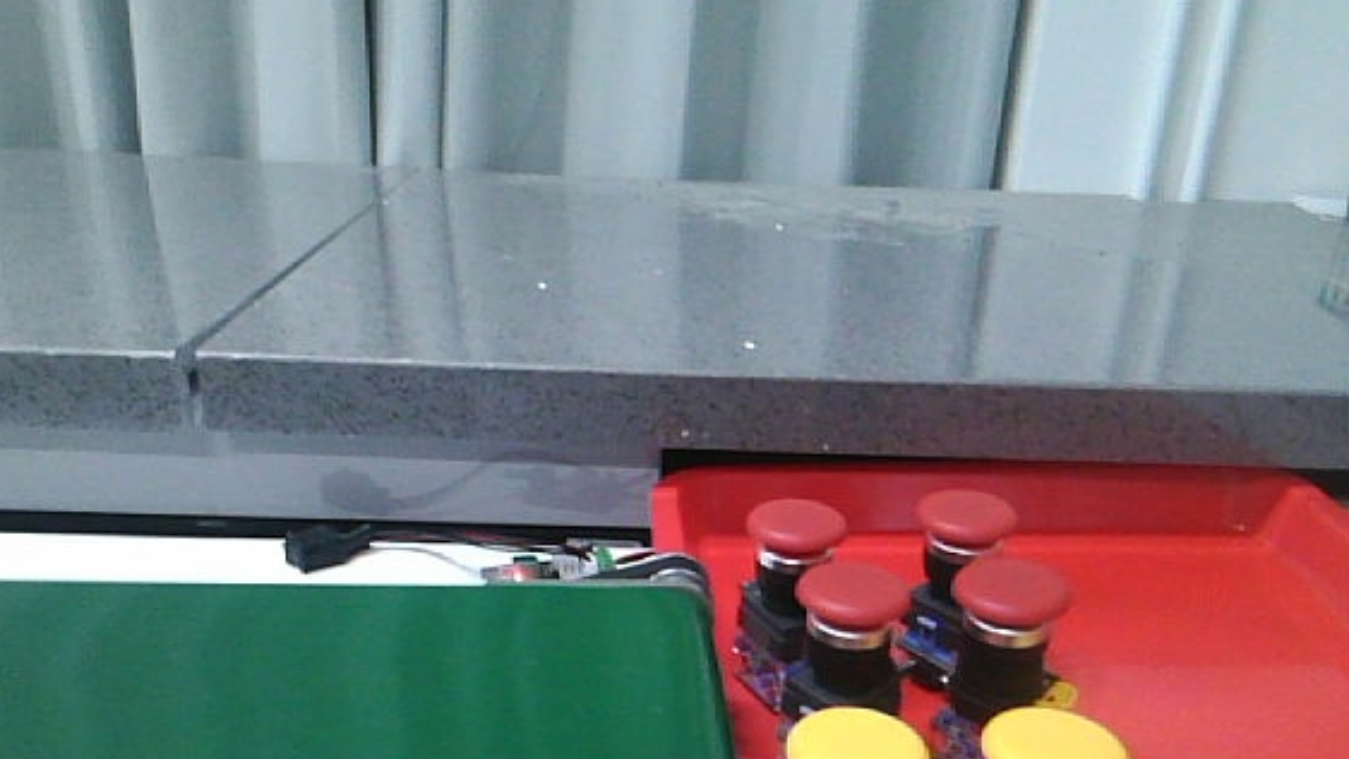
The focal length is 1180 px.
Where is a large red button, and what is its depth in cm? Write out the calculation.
Position in the image: (1006, 592)
Edge pixels: (954, 592), (1069, 592)
Size in the image = 1069 − 954 = 115 px
Actual size ≈ 3.7 cm
Depth = focal length × actual size ÷ size in the image = 1180 × 3.7 ÷ 115 = 38.0 cm
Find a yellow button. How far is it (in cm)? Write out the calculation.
Position in the image: (858, 755)
Edge pixels: (786, 755), (927, 755)
Size in the image = 927 − 786 = 141 px
Actual size ≈ 3.7 cm
Depth = focal length × actual size ÷ size in the image = 1180 × 3.7 ÷ 141 = 31.0 cm
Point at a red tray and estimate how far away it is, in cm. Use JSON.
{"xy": [1242, 630], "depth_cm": 52.5}
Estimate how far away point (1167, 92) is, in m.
1.100
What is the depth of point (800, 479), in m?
0.583
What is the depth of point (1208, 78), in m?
1.096
